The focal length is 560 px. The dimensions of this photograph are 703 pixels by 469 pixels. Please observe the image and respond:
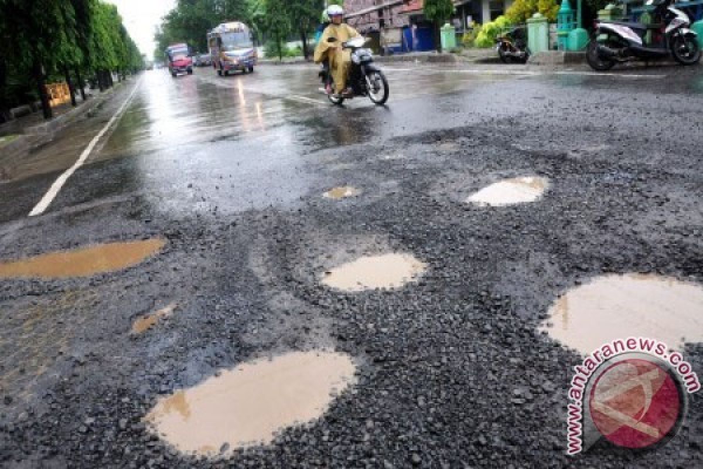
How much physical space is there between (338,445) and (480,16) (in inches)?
1401

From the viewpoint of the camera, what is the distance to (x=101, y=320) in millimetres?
2965

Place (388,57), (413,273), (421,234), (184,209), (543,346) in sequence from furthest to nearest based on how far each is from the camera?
1. (388,57)
2. (184,209)
3. (421,234)
4. (413,273)
5. (543,346)

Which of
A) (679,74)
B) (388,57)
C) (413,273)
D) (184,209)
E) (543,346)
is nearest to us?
(543,346)

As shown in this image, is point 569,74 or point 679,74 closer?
point 679,74

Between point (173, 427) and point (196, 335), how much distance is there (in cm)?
68

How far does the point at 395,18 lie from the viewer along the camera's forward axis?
39.0 m

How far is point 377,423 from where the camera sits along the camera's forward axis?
190 cm

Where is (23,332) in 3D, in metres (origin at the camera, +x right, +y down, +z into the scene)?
(-1.72, 0.51, 2.96)

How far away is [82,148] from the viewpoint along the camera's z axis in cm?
1057

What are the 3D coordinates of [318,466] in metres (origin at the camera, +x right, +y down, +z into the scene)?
(-0.10, 0.72, 1.75)

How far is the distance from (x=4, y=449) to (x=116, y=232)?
2.73 m

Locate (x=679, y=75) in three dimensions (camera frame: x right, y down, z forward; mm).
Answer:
(5519, -2668, 9484)

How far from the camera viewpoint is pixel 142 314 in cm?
298

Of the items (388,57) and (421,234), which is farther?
(388,57)

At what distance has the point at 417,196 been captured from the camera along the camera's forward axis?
4.39 meters

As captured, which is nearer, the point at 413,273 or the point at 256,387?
the point at 256,387

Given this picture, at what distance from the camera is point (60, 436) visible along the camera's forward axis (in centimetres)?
204

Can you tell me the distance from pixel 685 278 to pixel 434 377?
1387 mm

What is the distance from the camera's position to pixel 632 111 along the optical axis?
264 inches

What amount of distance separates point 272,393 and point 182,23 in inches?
3196

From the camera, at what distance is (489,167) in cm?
495

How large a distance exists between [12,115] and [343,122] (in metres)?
15.0
